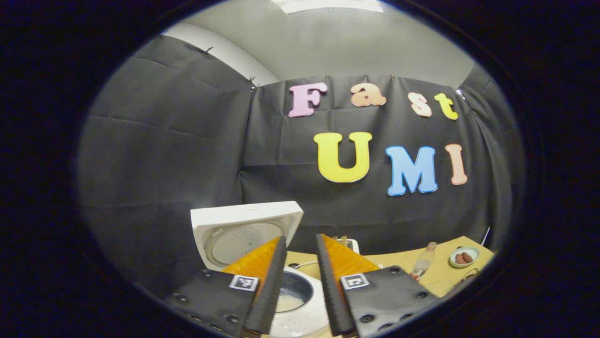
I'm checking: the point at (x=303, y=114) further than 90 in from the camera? no
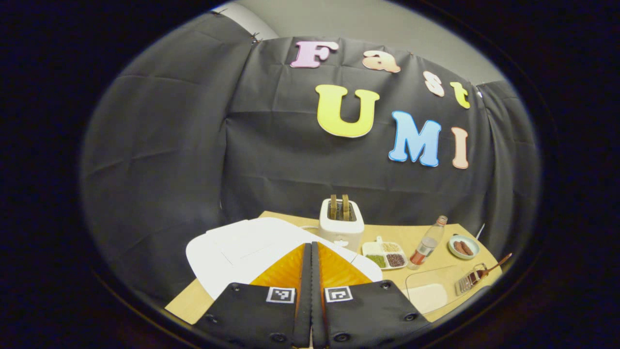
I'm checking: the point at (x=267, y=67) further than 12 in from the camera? yes
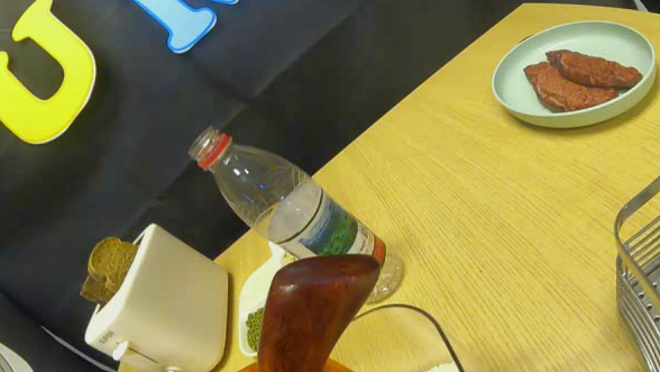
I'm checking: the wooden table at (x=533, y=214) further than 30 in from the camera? no
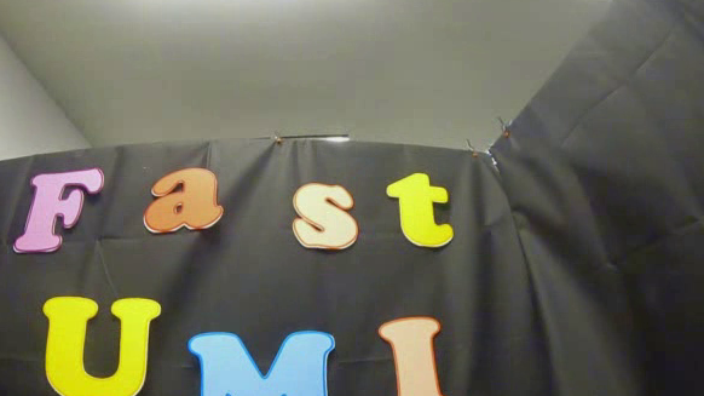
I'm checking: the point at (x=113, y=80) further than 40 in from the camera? yes
